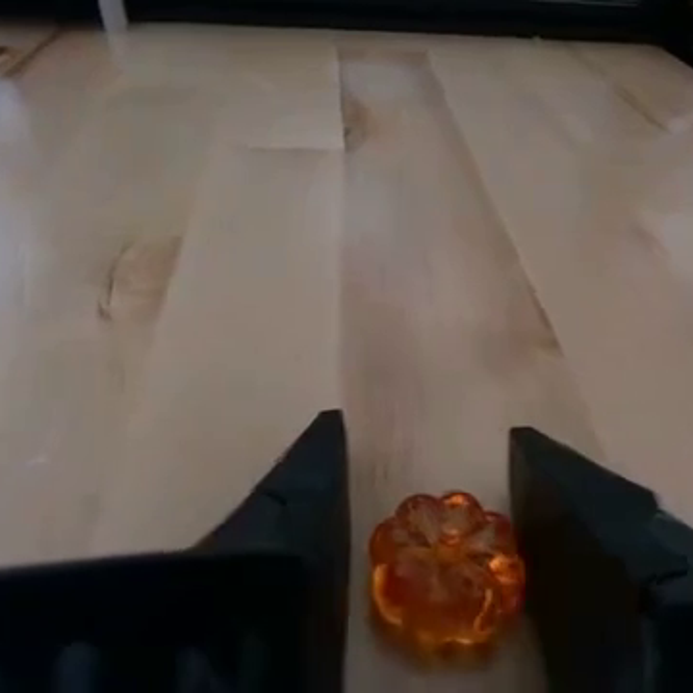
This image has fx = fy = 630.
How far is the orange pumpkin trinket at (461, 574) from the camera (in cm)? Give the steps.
Real span ≈ 2.3 cm
Edges: (370, 574), (524, 574)
Span in pixels = 524 - 370 = 154 px
Depth = focal length · real span / span in pixels = 630 · 2.3 / 154 = 9.4 cm
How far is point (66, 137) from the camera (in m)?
0.212
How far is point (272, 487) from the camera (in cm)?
7.8
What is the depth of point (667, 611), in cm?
5.4
